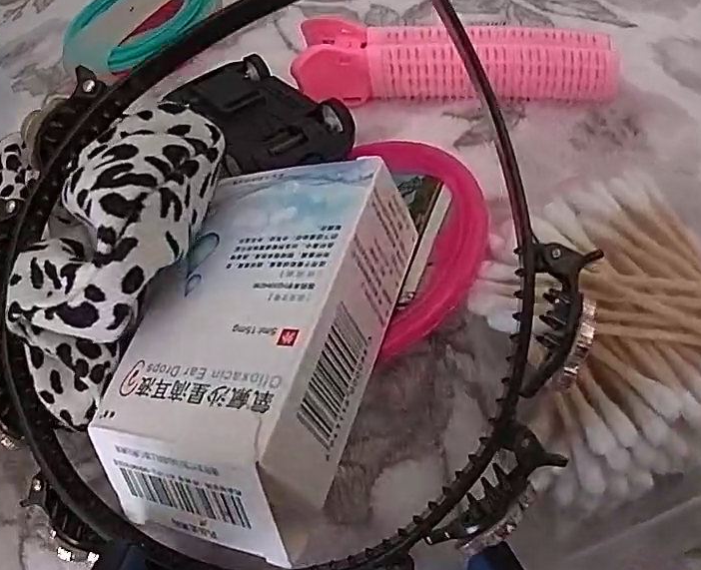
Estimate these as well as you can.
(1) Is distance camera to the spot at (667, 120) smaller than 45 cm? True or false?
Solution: True
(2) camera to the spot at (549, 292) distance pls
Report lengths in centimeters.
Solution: 11.3 cm from the camera.
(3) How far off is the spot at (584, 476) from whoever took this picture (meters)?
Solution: It's 0.105 m away.
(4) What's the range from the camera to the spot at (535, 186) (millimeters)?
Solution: 171 mm, roughly.
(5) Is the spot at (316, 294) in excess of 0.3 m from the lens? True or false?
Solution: False
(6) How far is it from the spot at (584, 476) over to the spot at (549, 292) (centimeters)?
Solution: Around 3.5 cm, point to point.
